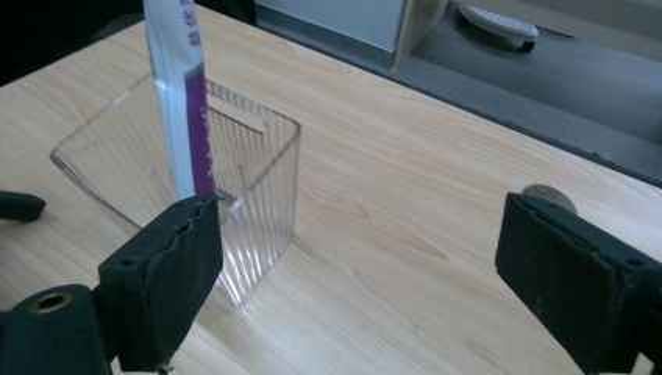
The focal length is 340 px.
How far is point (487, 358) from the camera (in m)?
0.228
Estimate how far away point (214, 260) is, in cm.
9.1
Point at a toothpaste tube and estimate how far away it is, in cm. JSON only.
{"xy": [170, 19], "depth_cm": 17.8}
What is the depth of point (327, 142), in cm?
34.3
